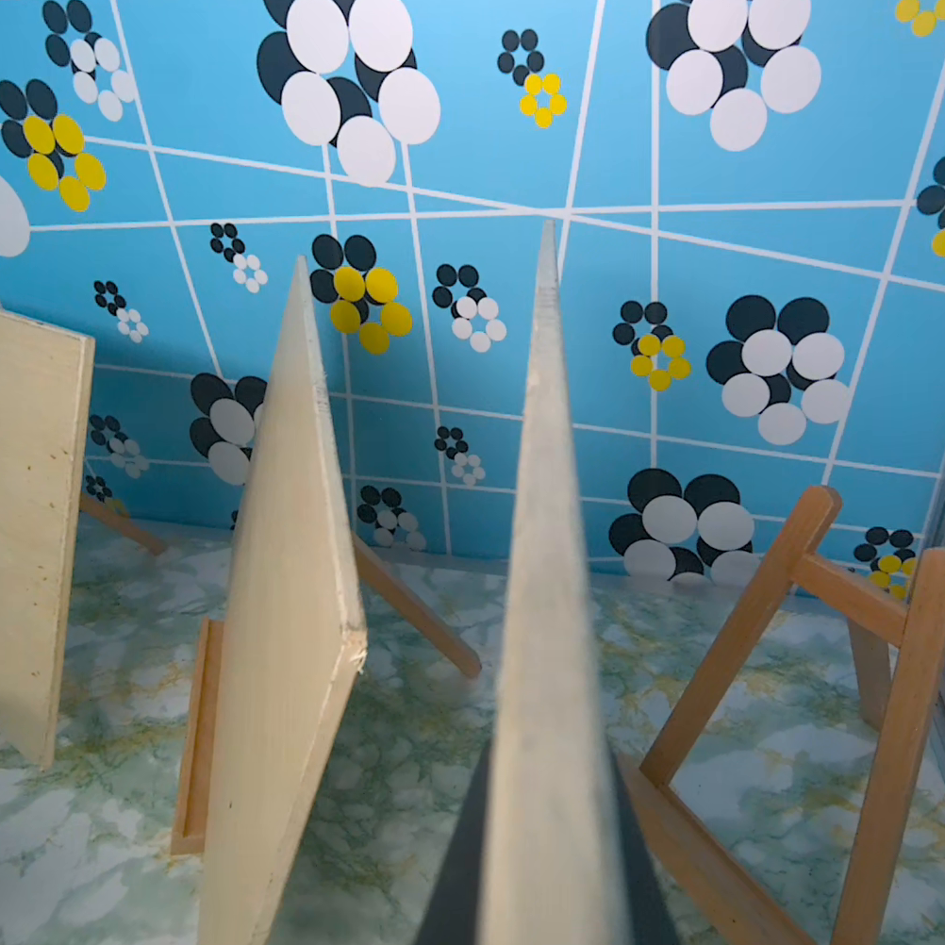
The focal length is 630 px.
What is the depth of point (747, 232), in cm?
51.1
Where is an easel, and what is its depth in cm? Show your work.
Location: (766, 936)
Endpoints: (675, 705), (919, 767)
Apparent span = √((919 − 675)² + (767 − 705)²) = 252 px
Actual span ≈ 13.9 cm
Distance = focal length × actual span ÷ apparent span = 630 × 13.9 ÷ 252 = 34.8 cm
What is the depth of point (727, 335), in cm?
55.2
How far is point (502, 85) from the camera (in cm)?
49.8
